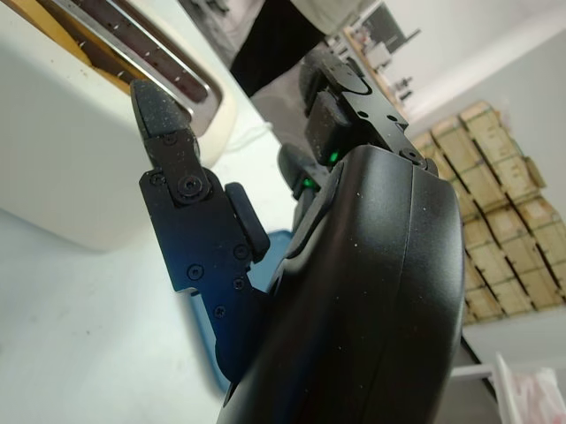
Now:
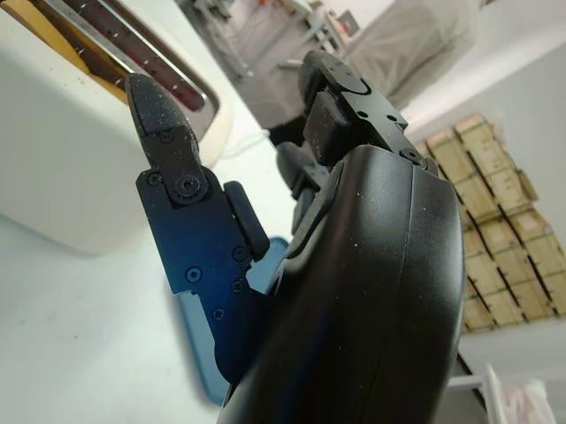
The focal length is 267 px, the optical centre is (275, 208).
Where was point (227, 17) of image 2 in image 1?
[226, 10]
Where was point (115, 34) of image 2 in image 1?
[115, 26]
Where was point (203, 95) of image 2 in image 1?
[206, 87]
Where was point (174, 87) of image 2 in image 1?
[177, 78]
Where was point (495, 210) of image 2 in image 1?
[502, 199]
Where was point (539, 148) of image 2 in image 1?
[546, 135]
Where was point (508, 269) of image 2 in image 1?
[516, 258]
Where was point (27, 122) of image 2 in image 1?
[31, 117]
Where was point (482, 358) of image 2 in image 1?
[491, 347]
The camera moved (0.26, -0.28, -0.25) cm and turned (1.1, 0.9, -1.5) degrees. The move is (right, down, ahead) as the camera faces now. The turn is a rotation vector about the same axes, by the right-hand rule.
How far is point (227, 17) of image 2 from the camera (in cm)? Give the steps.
Match in image 1: (226, 10)
Lens distortion: small
With the camera's turn undone = (226, 10) rotated by (-1.1, -0.9, 1.5) degrees = (227, 16)
Shift in y = 16 - 17 = -1 px, too small to triangulate
Depth by eye ~ 299.6 cm
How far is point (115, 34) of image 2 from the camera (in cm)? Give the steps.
Match in image 1: (115, 26)
Lens distortion: small
With the camera's turn undone = (115, 26) rotated by (-1.1, -0.9, 1.5) degrees = (116, 28)
Shift in y = 28 - 34 = -6 px, too small to triangulate
Depth by eye ~ 18.4 cm
